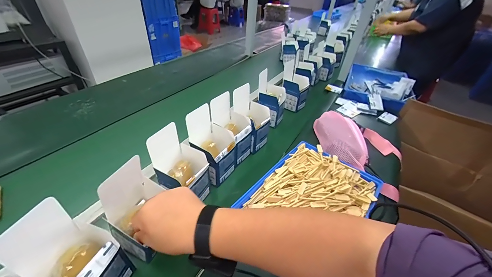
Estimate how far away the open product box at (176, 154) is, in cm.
46.4
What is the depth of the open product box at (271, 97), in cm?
76.8
